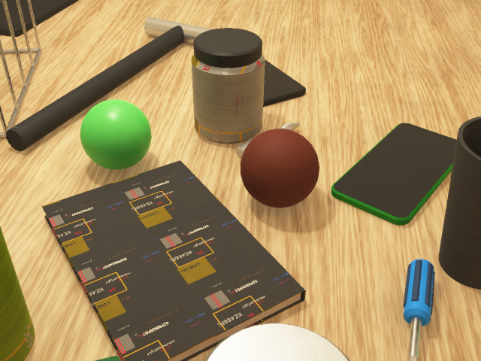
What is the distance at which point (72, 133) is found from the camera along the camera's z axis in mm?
588

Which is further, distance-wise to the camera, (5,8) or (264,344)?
(5,8)

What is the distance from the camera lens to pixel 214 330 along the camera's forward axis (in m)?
0.37

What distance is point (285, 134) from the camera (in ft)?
1.50

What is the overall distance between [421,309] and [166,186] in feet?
0.79

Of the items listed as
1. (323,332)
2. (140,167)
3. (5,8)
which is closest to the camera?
(323,332)

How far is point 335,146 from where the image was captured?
1.877 feet

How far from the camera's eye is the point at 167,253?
0.42 meters

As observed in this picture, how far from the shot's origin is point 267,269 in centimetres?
41.2

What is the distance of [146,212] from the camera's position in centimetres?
46.5

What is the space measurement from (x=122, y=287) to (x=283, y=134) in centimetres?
18.0

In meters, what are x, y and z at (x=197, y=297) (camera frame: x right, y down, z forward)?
(-0.031, 0.083, 0.389)

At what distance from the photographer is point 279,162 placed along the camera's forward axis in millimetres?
445

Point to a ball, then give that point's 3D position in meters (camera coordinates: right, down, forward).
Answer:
(279,168), at (0.032, -0.010, 0.444)

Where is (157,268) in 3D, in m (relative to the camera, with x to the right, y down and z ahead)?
(-0.062, 0.066, 0.412)

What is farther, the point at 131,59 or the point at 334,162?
the point at 131,59

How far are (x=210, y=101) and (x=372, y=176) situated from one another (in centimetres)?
17.3

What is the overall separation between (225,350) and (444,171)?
35.9cm
